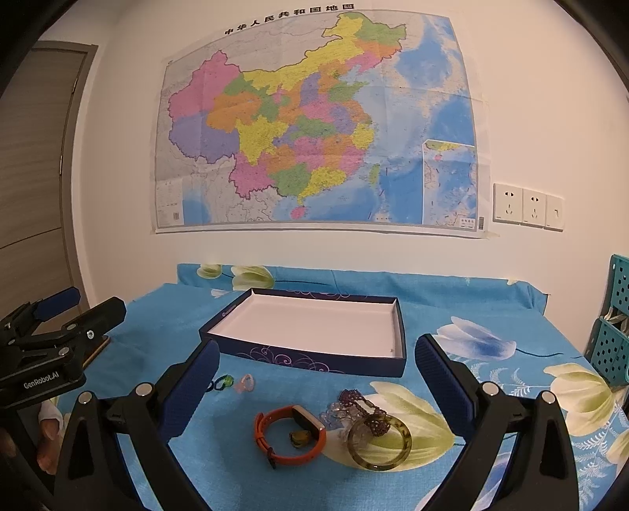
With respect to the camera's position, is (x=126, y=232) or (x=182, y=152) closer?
(x=182, y=152)

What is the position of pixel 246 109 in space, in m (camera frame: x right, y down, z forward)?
(-0.173, -0.404, 0.484)

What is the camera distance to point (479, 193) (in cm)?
42.3

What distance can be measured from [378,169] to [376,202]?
7.1 cm

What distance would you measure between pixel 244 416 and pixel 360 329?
0.234 metres

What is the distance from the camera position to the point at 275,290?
484 mm

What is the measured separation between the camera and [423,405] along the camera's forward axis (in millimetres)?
220

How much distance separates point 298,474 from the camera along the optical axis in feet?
0.504

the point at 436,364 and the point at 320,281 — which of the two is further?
the point at 320,281

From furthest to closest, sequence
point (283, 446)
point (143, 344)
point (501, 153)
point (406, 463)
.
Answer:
point (501, 153)
point (143, 344)
point (283, 446)
point (406, 463)

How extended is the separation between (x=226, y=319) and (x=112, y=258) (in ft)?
2.761

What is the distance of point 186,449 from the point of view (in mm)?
163

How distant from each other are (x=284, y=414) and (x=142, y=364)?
23.4cm

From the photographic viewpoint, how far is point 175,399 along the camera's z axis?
62 mm

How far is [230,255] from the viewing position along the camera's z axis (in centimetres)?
61.2

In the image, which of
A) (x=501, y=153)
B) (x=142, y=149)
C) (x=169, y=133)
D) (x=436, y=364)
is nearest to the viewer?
(x=436, y=364)

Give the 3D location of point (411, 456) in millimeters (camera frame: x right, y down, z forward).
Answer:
(87, 169, 160)

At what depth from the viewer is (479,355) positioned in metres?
0.283

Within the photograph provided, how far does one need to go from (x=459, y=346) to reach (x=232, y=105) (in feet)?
2.365

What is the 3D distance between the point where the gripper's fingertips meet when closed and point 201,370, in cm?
6.6

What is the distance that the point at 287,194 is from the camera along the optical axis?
20.80 inches

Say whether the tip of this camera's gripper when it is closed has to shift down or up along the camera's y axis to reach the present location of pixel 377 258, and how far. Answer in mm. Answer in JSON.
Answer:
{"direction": "up", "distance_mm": 67}

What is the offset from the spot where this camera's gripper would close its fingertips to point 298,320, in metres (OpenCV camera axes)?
(-0.032, 0.049, 0.291)

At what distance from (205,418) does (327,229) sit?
0.438 meters

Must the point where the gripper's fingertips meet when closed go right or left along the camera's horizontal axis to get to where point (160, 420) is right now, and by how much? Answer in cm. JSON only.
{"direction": "left", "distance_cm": 4.9}

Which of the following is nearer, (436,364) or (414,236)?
(436,364)

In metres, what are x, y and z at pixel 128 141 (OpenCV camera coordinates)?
(-0.702, -0.487, 0.596)
